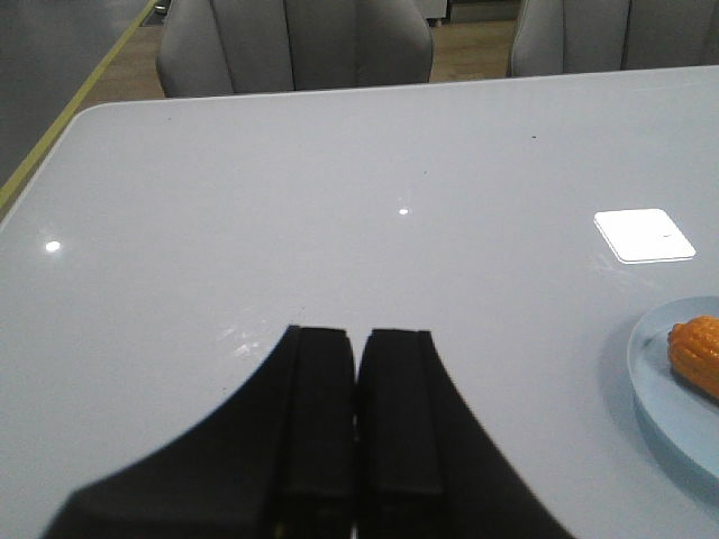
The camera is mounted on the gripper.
**So which is further, the point at (187, 117) or the point at (493, 459)?**
the point at (187, 117)

**So which is further, the point at (501, 92) or the point at (161, 186)?**
the point at (501, 92)

**So which is further, the point at (380, 78) or the point at (631, 380)?**
the point at (380, 78)

**How far off is the point at (166, 372) from whoever took this picture?**
17.3 inches

